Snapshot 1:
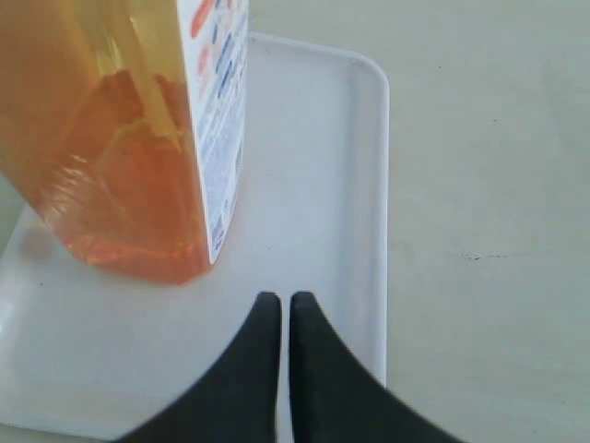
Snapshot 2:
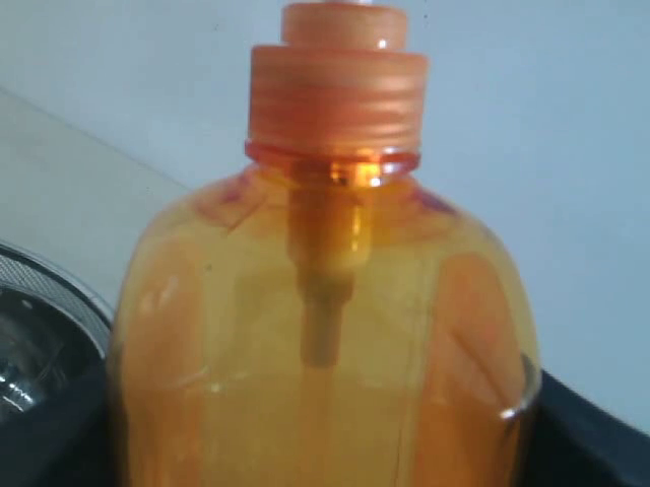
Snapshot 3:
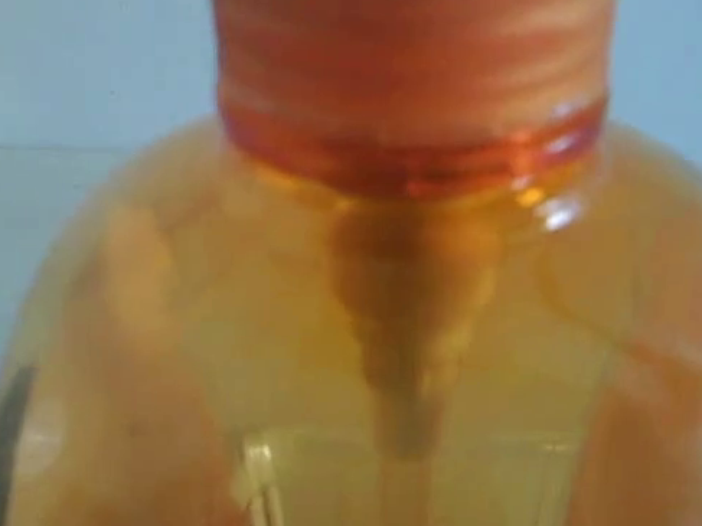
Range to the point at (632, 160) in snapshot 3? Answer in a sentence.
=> The distance between the lens and the point at (632, 160) in snapshot 3 is 48 cm.
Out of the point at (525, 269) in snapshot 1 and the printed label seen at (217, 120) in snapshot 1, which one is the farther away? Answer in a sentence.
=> Of the point at (525, 269) in snapshot 1 and the printed label seen at (217, 120) in snapshot 1, the camera is farther from the point at (525, 269) in snapshot 1.
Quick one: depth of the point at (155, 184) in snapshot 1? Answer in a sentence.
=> The photo places the point at (155, 184) in snapshot 1 at a depth of 16 cm.
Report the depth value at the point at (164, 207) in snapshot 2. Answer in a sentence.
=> The camera's distance to the point at (164, 207) in snapshot 2 comes out to 50 cm.
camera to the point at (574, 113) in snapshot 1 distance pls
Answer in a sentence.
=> The point at (574, 113) in snapshot 1 sits 34 cm from the camera.
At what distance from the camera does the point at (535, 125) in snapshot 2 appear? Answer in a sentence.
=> Measured from the camera, the point at (535, 125) in snapshot 2 is 43 cm away.
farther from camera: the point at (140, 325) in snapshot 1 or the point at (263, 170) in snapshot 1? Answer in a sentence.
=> Of the pair the point at (140, 325) in snapshot 1 and the point at (263, 170) in snapshot 1, the one farther out is the point at (263, 170) in snapshot 1.
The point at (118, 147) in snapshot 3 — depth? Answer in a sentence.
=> In camera coordinates, the point at (118, 147) in snapshot 3 has a depth of 52 cm.
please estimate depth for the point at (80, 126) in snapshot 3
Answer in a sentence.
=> The point at (80, 126) in snapshot 3 is at a depth of 51 cm.
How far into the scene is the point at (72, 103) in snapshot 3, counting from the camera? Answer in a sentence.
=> The point at (72, 103) in snapshot 3 appears at a camera distance of 50 cm.
